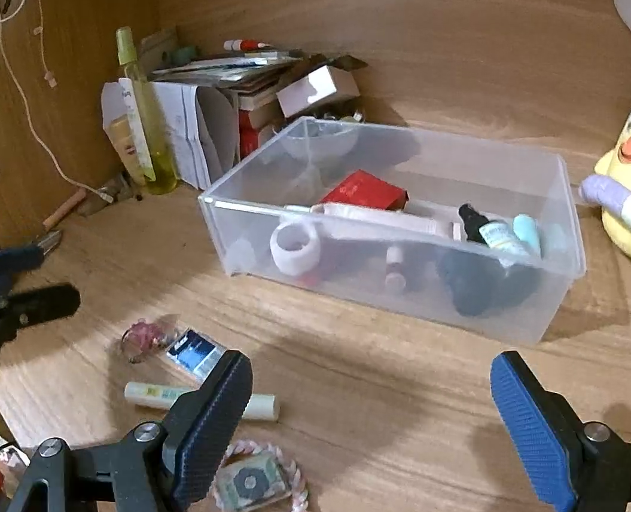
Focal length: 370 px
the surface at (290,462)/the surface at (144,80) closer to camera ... the surface at (290,462)
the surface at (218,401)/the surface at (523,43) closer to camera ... the surface at (218,401)
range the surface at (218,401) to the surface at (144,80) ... 408 mm
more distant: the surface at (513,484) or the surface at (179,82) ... the surface at (179,82)
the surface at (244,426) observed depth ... 202 mm
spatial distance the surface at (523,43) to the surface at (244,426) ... 424 mm
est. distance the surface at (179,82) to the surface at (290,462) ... 379 mm
